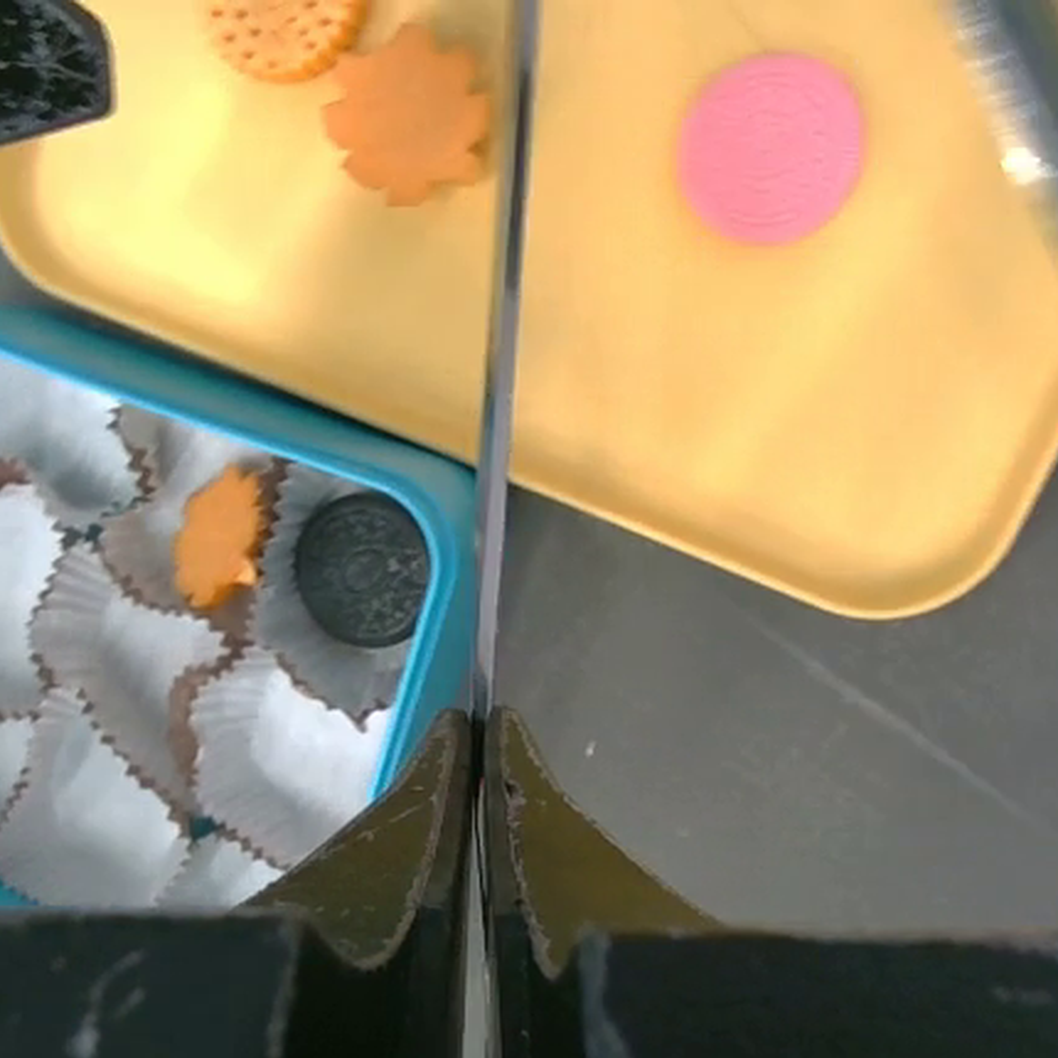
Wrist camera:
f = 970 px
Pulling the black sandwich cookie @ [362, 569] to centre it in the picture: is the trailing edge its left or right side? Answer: Left
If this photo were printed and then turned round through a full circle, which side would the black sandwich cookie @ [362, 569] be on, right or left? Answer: Left
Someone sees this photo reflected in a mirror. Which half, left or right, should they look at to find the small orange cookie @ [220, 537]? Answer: Right
